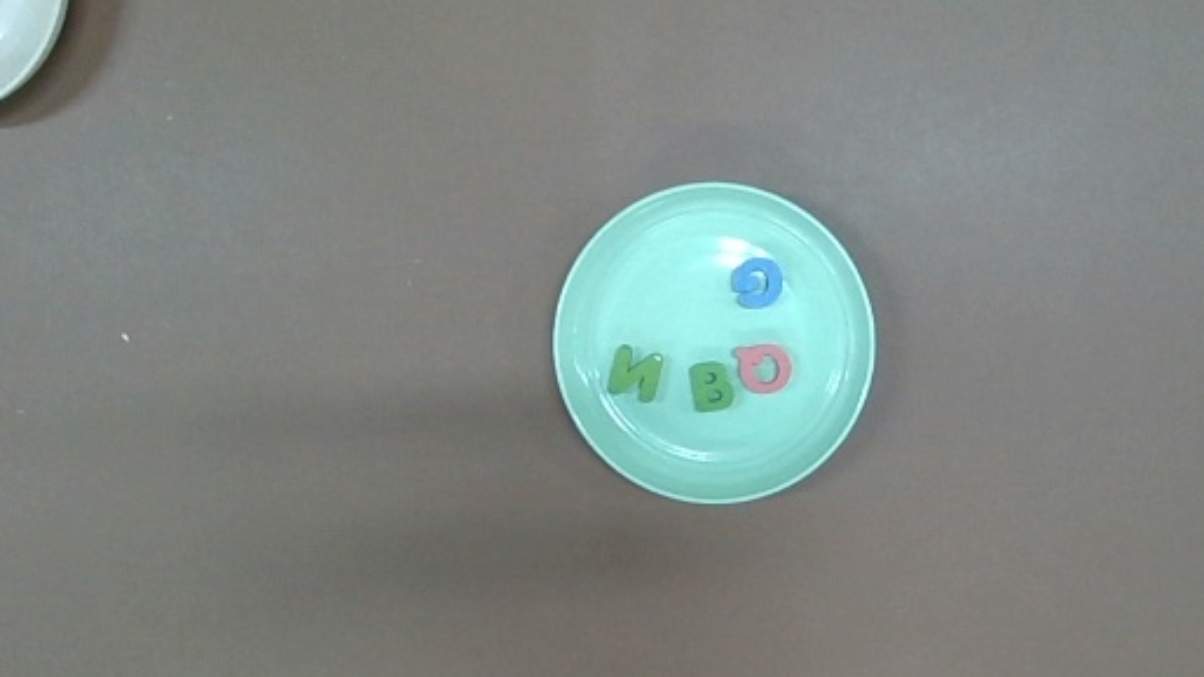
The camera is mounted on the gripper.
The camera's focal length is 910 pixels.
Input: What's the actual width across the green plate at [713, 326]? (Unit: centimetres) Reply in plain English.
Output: The true width of the green plate at [713, 326] is 19.6 cm.
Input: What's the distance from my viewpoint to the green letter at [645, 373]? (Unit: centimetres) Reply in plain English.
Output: The green letter at [645, 373] sits 58.0 cm from the camera.
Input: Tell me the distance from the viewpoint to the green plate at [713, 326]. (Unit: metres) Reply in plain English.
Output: The depth of the green plate at [713, 326] is 0.577 m.
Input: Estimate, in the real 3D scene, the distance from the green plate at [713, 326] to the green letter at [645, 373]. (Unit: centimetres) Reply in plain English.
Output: distance from the green plate at [713, 326] to the green letter at [645, 373] is roughly 5.3 cm
